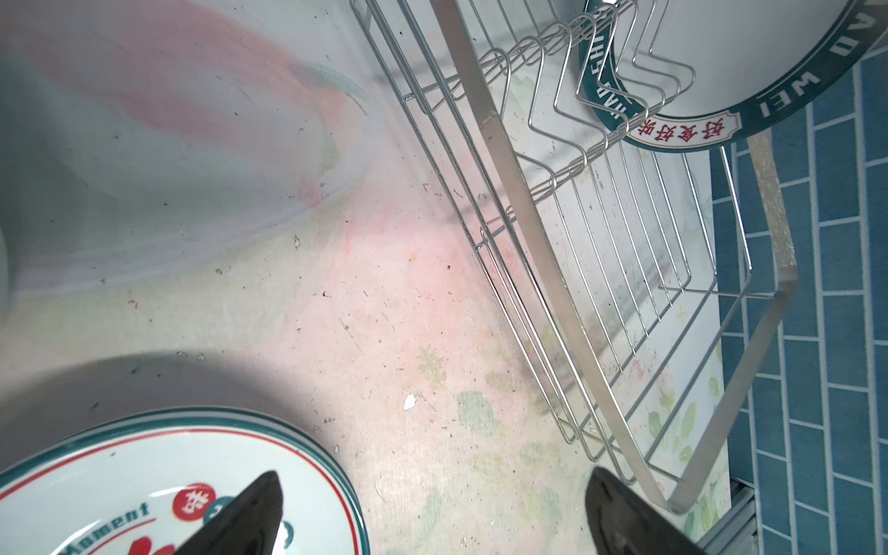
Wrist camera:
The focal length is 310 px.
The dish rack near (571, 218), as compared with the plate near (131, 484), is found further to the right in the image.
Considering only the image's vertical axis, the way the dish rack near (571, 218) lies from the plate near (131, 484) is up.
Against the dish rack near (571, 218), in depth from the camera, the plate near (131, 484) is closer.
